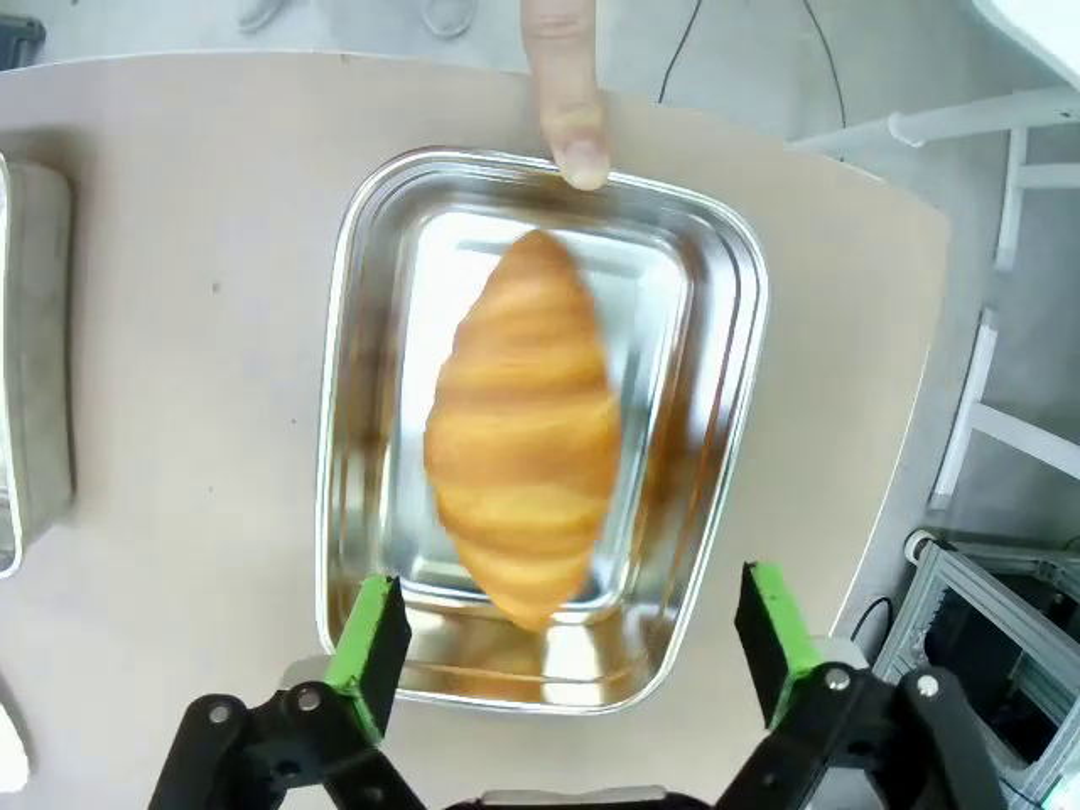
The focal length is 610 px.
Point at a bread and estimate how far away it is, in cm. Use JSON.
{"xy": [523, 431], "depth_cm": 18.3}
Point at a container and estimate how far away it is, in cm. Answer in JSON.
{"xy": [726, 439], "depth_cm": 18.1}
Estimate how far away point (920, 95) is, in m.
1.000
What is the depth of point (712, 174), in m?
0.212
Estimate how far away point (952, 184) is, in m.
1.070
